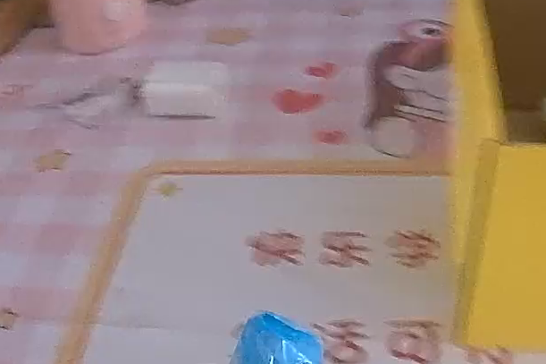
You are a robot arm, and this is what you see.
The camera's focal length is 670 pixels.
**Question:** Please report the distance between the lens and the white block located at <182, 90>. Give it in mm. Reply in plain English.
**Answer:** The camera is separated from the white block located at <182, 90> by 458 mm.

